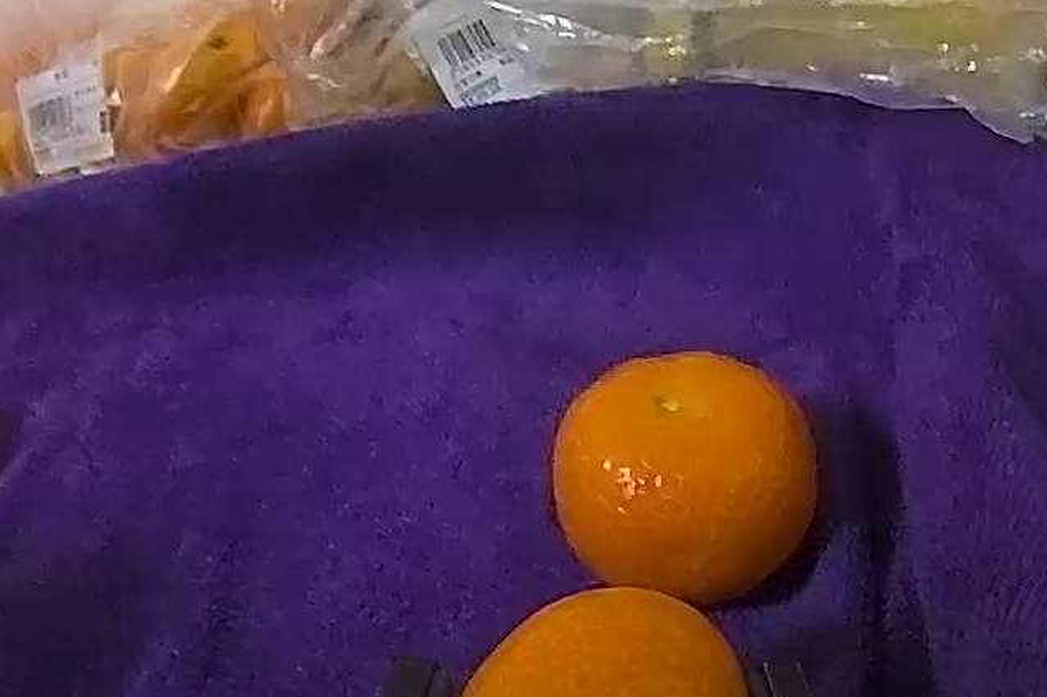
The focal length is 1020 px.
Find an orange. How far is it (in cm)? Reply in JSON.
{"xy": [683, 473], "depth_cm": 14.6}
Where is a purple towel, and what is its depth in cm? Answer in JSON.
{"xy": [333, 300], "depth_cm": 23.6}
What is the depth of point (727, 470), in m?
0.14
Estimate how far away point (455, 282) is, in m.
0.23
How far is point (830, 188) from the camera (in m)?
0.20
